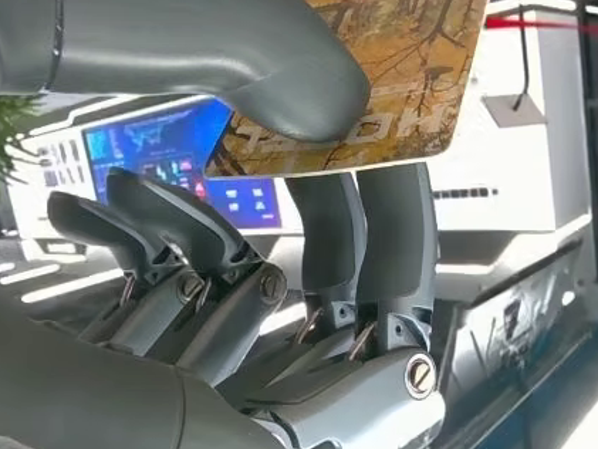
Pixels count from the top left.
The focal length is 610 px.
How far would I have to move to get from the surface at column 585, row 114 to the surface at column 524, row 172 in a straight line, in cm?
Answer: About 81.3 cm.
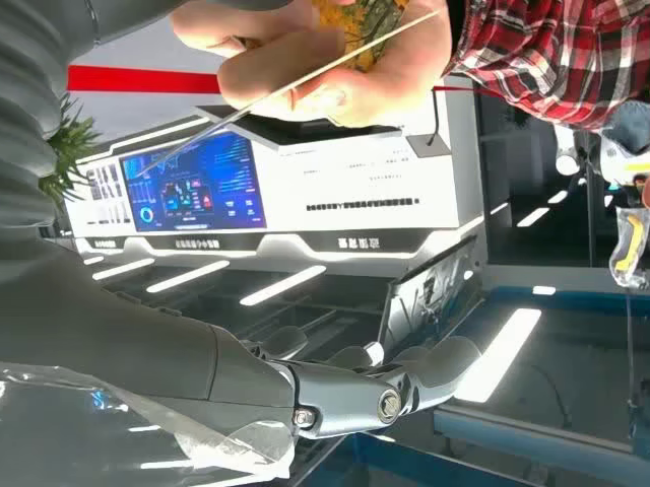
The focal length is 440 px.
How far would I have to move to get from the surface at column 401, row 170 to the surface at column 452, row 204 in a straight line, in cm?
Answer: About 67.5 cm.
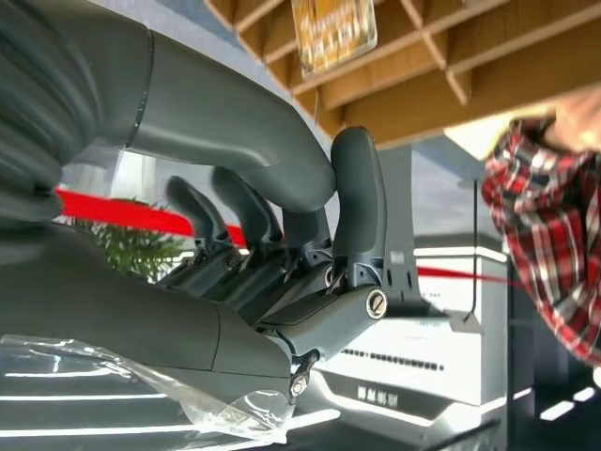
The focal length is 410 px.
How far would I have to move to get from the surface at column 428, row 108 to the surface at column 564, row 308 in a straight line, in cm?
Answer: About 51.9 cm.
